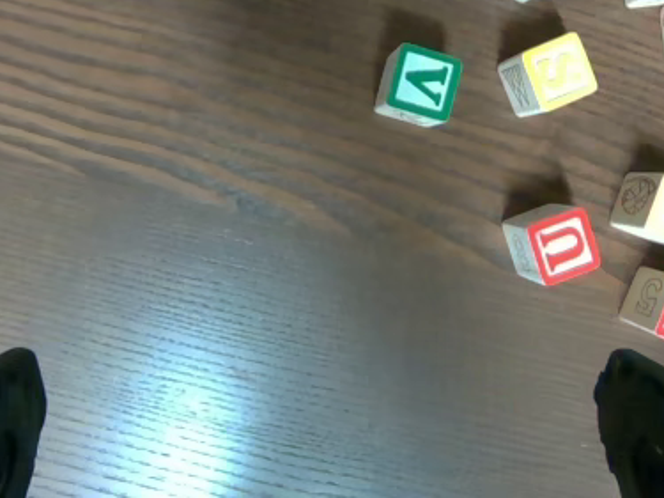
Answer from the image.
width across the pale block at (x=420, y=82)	3.4 centimeters.
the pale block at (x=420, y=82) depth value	26.3 centimeters.
